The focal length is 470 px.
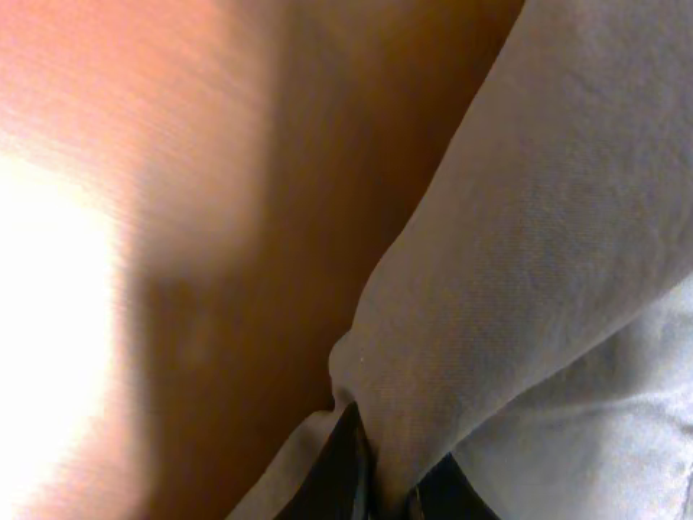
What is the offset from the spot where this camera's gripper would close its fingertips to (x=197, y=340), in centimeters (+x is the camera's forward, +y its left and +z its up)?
(1.8, 4.2, 1.5)

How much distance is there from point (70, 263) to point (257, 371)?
4.8 cm

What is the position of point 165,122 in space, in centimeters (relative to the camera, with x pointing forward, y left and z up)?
(10.3, 3.8, 2.9)

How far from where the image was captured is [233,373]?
0.117 meters

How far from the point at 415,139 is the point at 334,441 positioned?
8.1 cm

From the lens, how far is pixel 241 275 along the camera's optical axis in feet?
0.375

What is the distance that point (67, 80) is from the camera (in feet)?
0.316

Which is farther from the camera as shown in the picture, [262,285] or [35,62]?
[262,285]

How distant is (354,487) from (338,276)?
65 millimetres

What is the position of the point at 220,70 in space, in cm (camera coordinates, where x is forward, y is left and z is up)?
(10.5, 2.8, 4.2)

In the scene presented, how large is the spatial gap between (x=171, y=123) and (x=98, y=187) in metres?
0.020

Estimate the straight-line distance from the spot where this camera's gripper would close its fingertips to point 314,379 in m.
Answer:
0.034

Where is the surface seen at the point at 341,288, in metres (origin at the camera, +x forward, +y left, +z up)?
(0.124, 0.001, -0.007)

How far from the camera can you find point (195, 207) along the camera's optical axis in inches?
4.25

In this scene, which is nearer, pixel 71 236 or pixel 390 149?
pixel 71 236

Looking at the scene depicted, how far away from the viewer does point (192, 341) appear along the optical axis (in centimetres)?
11.3

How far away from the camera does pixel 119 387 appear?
0.357 ft

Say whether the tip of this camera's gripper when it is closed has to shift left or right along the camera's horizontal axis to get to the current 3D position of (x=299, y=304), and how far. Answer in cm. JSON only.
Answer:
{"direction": "left", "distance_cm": 1.9}

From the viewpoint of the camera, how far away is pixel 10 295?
0.324 ft

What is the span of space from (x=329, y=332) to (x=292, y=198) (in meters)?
0.036

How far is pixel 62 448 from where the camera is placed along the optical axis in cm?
10.6

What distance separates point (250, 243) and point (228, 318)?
0.019 m

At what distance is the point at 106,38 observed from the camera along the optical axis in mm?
97
